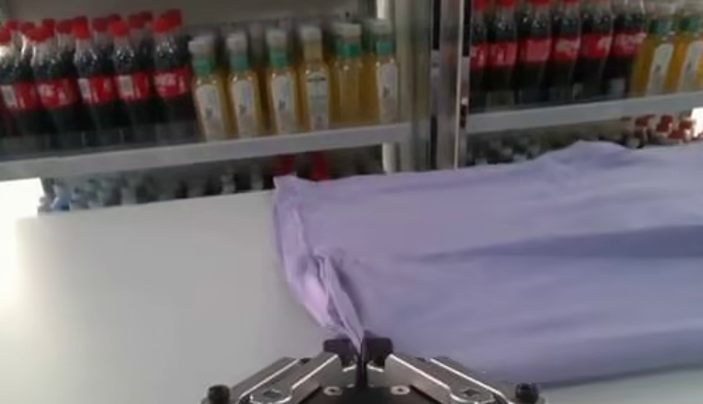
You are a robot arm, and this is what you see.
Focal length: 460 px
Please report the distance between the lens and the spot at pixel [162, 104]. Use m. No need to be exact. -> ~0.92m.
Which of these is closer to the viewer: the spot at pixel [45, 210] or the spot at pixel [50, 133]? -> The spot at pixel [50, 133].
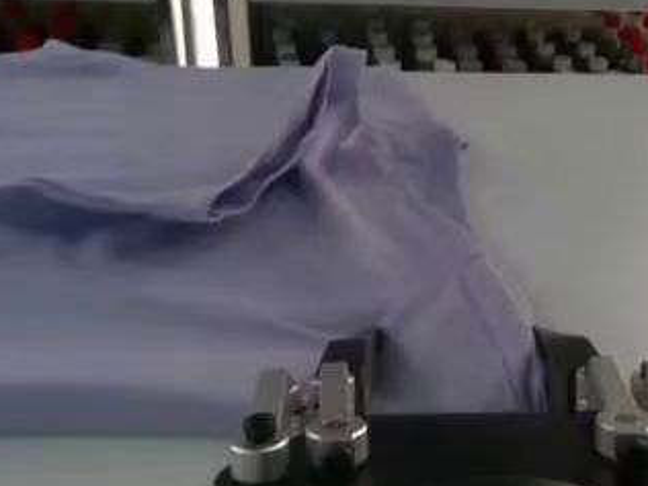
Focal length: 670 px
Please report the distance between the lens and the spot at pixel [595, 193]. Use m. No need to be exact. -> ~0.31m.
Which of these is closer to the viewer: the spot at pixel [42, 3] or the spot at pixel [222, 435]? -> The spot at pixel [222, 435].
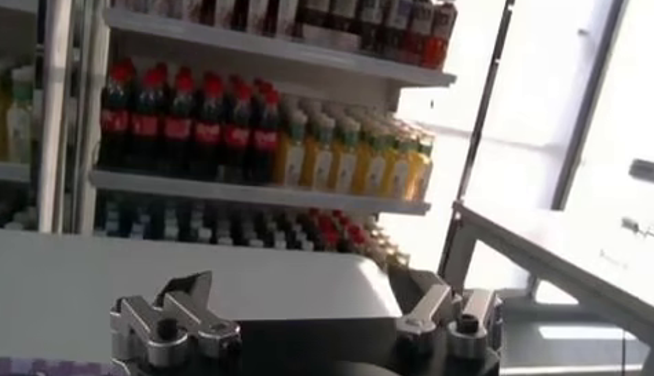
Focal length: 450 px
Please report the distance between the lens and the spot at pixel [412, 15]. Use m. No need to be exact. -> ~1.19m.
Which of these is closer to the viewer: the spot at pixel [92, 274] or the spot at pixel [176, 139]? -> The spot at pixel [92, 274].
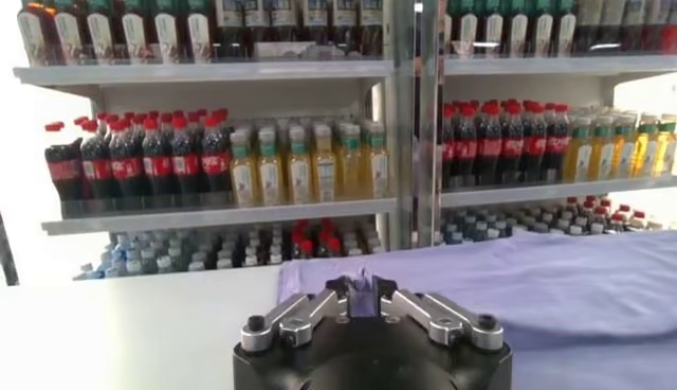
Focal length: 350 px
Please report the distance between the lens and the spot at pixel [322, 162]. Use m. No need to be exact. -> ~0.93m.
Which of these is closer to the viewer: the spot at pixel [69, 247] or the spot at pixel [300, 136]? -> The spot at pixel [300, 136].
